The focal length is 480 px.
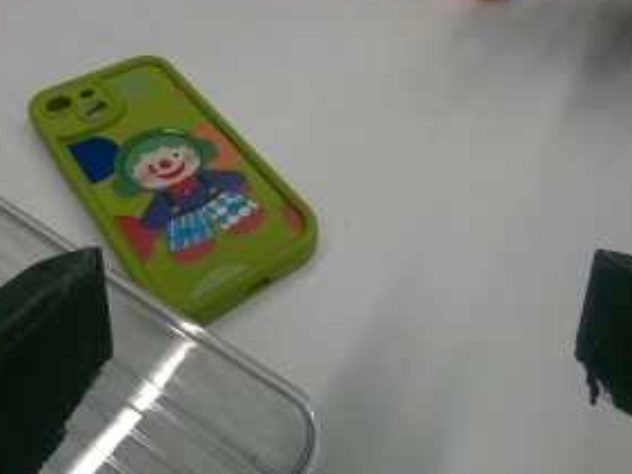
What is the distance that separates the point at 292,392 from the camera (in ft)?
0.563

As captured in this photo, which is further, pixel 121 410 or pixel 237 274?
pixel 237 274

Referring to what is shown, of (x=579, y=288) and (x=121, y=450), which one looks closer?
(x=121, y=450)

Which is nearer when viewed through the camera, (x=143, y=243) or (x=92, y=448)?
(x=92, y=448)

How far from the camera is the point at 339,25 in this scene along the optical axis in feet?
1.023

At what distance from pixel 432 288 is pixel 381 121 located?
0.102 meters

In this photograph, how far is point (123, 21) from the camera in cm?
29.6

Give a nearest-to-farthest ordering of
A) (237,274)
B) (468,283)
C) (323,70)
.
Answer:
(237,274) < (468,283) < (323,70)

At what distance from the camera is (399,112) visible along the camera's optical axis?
0.266 m

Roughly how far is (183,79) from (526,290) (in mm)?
193

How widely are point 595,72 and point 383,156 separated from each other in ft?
0.544

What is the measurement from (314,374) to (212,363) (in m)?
0.037

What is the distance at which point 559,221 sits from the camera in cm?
23.1

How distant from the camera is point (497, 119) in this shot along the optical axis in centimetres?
27.1

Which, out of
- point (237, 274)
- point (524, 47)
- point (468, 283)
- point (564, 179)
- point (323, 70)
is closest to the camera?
point (237, 274)

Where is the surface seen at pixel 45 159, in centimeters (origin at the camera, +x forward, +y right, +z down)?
(22.5, -12.9, -3.7)

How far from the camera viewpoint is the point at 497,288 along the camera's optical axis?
0.674 feet

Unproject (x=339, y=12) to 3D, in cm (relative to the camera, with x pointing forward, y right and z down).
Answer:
(32.1, 1.5, -15.0)

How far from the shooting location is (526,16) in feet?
1.110

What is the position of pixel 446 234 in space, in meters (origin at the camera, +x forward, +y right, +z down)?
(0.220, 0.058, -0.001)

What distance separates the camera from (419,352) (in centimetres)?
18.5

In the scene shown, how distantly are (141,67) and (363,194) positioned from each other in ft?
0.450

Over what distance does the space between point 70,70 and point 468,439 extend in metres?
0.269
